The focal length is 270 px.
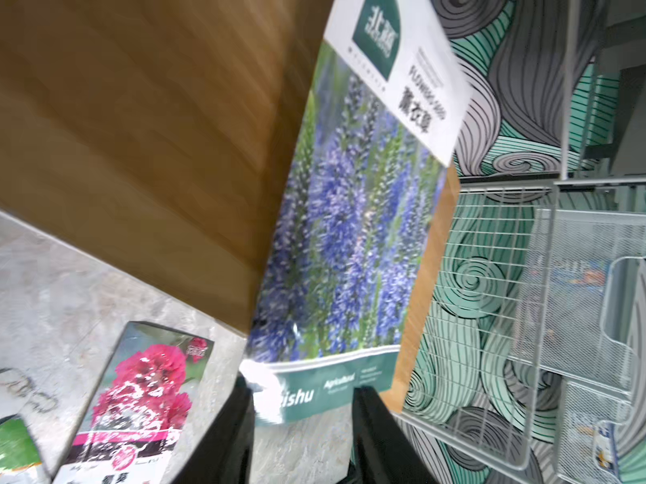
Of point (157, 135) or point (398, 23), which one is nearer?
point (157, 135)

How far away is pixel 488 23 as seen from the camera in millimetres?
346

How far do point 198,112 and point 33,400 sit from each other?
1.069 feet

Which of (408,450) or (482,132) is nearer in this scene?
(408,450)

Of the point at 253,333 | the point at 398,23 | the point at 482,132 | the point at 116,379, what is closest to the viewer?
the point at 253,333

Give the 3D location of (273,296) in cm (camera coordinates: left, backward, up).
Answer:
(1.7, -9.3, -1.8)

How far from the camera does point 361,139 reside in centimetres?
11.2

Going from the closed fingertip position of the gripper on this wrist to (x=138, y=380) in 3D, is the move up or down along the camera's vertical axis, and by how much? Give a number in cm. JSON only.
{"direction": "down", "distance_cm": 9.6}

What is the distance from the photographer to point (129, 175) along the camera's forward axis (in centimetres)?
6.2

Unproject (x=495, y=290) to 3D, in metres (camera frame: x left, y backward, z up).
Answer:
(-0.386, -0.643, -0.104)

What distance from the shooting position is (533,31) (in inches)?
13.52

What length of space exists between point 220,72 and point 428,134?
0.104 metres

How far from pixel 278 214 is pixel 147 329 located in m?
0.294

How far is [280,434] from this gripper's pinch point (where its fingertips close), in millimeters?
467

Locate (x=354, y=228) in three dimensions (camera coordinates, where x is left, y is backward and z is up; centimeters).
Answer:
(-1.3, -11.8, 0.5)

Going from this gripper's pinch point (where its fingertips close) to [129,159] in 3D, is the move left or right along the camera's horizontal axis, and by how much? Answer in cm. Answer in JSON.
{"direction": "left", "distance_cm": 3.9}

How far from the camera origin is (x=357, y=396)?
0.089 meters

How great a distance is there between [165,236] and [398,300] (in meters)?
0.121

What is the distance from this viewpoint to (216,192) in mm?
77

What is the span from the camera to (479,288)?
0.662 metres

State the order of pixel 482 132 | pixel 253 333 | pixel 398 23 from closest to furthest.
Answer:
1. pixel 253 333
2. pixel 398 23
3. pixel 482 132

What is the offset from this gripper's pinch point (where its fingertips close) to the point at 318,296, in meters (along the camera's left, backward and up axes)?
(-0.005, -0.015, 0.031)

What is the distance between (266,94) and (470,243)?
0.713 meters

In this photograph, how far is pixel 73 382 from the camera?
24.8 centimetres

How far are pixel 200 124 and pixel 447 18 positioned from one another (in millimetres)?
402

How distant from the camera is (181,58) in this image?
0.230 feet

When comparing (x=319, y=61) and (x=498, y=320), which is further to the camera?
(x=498, y=320)
